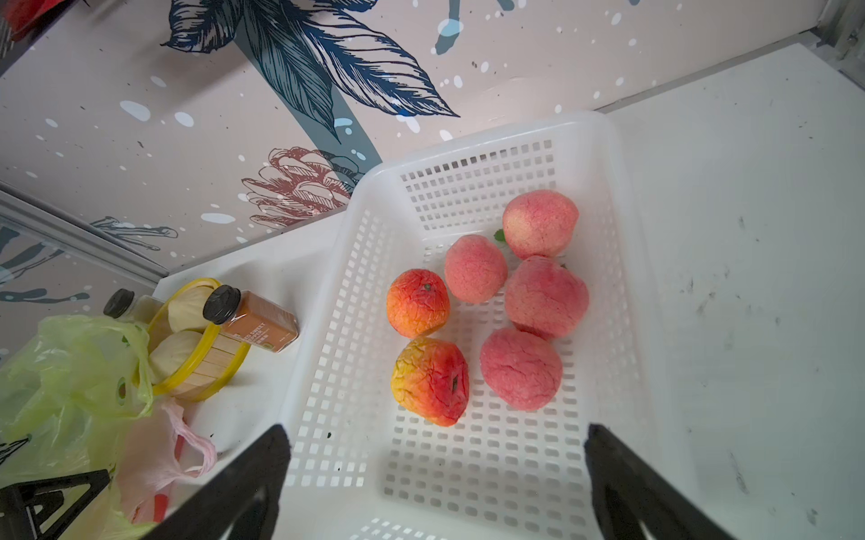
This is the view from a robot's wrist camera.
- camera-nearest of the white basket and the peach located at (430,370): The peach
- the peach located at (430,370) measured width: 2.7 inches
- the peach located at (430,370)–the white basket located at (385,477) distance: 4.8 inches
